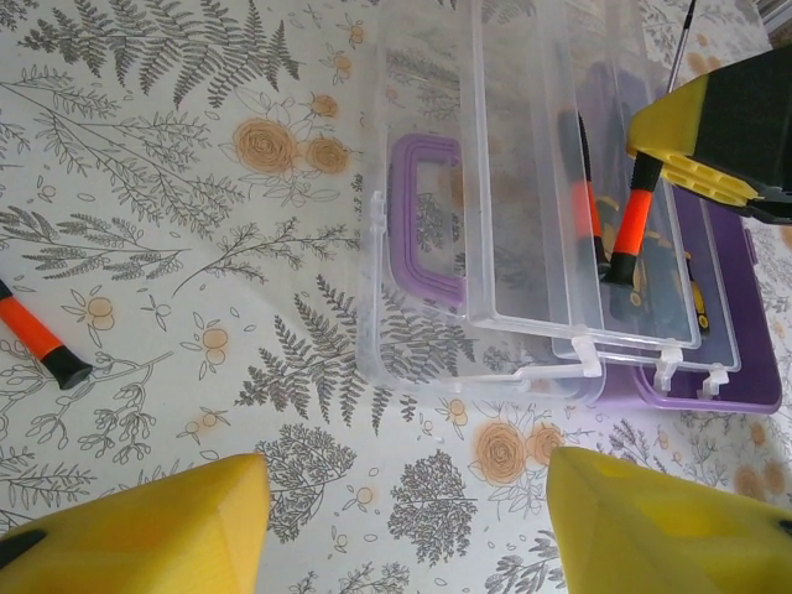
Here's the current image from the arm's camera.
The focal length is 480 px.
> With respect to the picture, does the curved purple handle seen at <427, 217> head down or up to reach the loose screwdriver seen at <37, 337>?
down
> Say right or left: which way should the loose screwdriver seen at <37, 337> move to be centred horizontally in this photo?
right
> Keeping the loose screwdriver seen at <37, 337> where it is, which way must the curved purple handle seen at <427, 217> be moved to reach it, right or left?
left
> Would the fingertips end up beyond the curved purple handle seen at <427, 217> if the gripper moved forward exactly 0.2 m? Answer yes or no.
no
> Would the fingertips overshoot the loose screwdriver seen at <37, 337> if the gripper advanced 0.2 m? Answer yes or no.
yes
